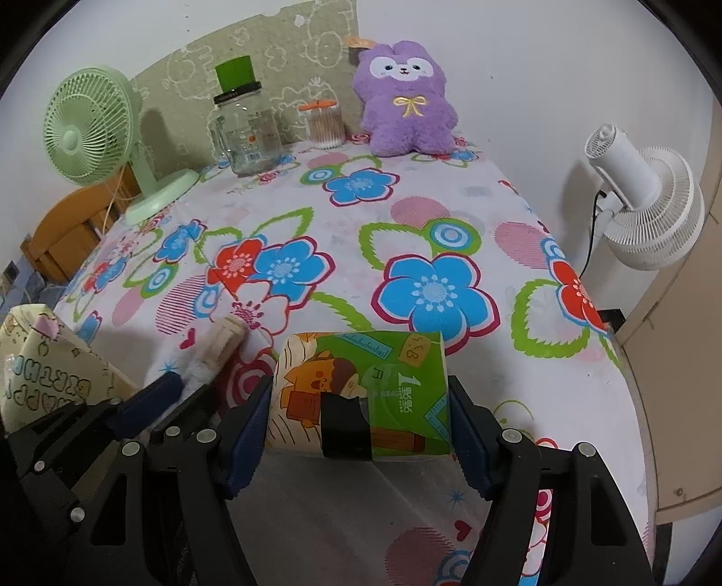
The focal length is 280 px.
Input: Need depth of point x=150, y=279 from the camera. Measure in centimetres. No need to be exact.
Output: 23cm, roughly.
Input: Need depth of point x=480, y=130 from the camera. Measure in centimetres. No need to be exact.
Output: 41cm, roughly.
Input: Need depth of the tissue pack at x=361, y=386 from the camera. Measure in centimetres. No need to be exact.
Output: 10cm, roughly.
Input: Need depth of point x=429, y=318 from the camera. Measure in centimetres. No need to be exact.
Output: 16cm, roughly.
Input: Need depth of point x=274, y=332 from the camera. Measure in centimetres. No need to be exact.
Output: 17cm, roughly.
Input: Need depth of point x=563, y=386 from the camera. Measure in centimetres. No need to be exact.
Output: 12cm, roughly.
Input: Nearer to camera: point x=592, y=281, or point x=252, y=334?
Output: Pretty sure it's point x=252, y=334.
